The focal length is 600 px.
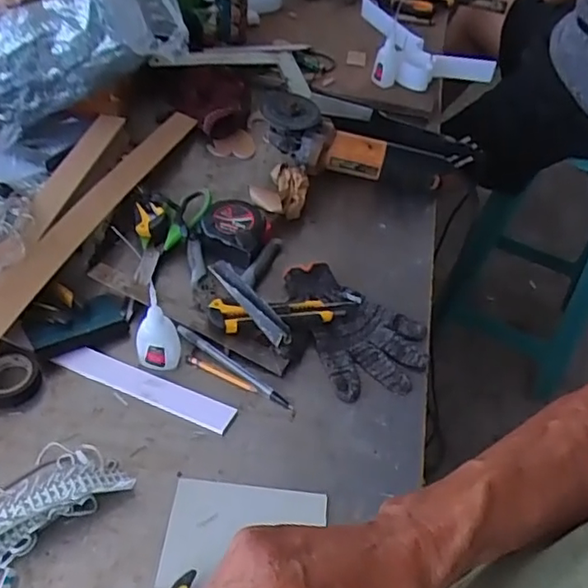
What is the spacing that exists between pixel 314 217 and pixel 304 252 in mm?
75

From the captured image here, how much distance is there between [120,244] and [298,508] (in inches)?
16.20

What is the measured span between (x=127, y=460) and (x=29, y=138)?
21.51 inches

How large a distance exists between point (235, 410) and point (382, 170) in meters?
0.44

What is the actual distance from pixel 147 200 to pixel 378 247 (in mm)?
309

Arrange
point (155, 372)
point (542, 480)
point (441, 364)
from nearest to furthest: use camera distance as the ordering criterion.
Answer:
point (542, 480) < point (155, 372) < point (441, 364)

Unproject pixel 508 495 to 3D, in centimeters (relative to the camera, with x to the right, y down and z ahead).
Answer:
(11.3, 10.6, 31.5)

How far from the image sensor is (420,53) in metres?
1.06

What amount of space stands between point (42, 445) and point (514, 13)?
1.43 metres

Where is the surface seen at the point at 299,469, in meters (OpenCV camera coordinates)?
(0.005, 0.168, 0.573)

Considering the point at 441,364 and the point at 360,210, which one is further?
the point at 441,364

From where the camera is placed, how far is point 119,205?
0.78 metres

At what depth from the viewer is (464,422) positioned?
1.49m

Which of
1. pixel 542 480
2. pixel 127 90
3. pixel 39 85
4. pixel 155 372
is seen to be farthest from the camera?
pixel 127 90

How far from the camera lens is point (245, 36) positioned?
3.570ft

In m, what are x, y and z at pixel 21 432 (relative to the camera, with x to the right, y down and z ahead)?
(-0.262, 0.133, 0.574)

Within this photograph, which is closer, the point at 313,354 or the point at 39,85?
the point at 313,354

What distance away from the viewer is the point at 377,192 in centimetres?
87.2

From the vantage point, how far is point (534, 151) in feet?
3.64

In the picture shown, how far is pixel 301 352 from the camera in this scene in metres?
0.67

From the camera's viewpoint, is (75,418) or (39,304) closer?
(75,418)

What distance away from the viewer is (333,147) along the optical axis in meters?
0.85

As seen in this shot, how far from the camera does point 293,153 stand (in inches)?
33.81
